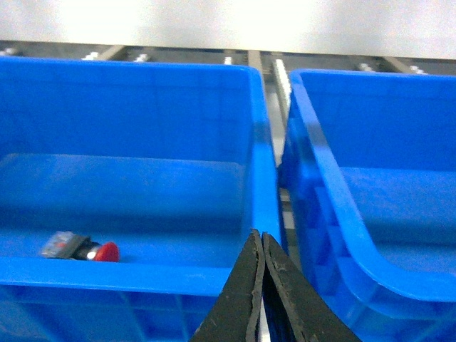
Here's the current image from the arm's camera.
Along where the gripper points, the separation between its tips and the blue box at column 144, row 157 is 35 cm.
To line the gripper up with the blue box at column 144, row 157, it needs to move 16 cm left.
